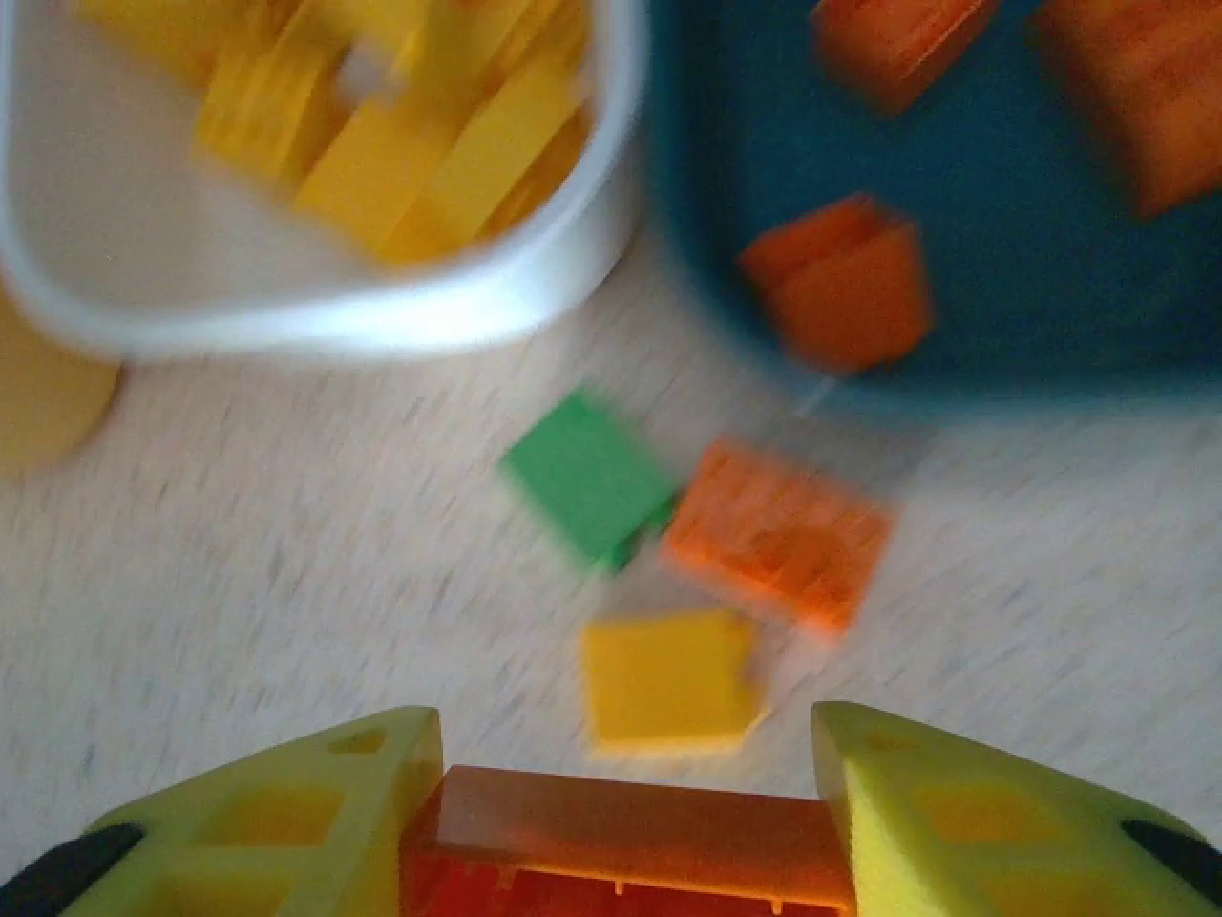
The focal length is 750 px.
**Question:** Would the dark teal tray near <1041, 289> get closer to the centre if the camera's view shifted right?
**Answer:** yes

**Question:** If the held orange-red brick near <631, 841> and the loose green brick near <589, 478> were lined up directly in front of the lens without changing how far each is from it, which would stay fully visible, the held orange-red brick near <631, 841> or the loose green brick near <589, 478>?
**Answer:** the held orange-red brick

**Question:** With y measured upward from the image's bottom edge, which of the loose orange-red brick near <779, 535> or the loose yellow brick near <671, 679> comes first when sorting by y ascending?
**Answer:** the loose yellow brick

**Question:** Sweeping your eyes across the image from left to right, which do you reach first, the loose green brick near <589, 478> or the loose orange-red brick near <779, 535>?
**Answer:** the loose green brick

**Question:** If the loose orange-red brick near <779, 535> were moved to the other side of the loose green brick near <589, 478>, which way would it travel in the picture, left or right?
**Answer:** left

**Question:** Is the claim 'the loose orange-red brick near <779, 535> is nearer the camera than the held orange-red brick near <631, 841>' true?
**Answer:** no

